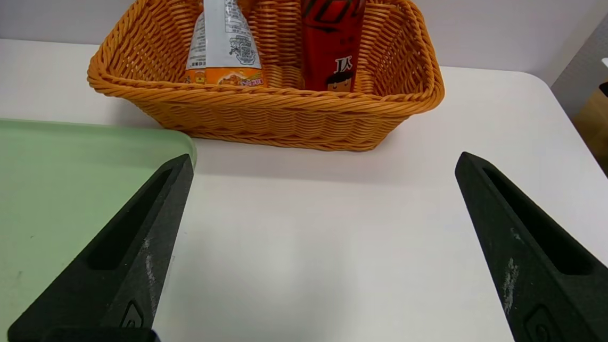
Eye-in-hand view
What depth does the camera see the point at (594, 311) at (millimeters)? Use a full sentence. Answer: Looking through the camera, the point at (594, 311) is about 68 mm away.
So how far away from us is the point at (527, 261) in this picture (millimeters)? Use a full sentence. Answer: In this image, the depth of the point at (527, 261) is roughly 85 mm.
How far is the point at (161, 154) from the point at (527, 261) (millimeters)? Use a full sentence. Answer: The point at (527, 261) lies at a distance from the point at (161, 154) of about 317 mm.
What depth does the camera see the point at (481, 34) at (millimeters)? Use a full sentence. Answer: As far as I can tell, the point at (481, 34) is 425 mm from the camera.
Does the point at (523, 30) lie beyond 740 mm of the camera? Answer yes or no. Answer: no
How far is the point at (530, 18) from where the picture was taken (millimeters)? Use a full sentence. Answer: The point at (530, 18) appears at a camera distance of 411 mm.
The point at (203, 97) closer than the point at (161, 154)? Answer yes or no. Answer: yes
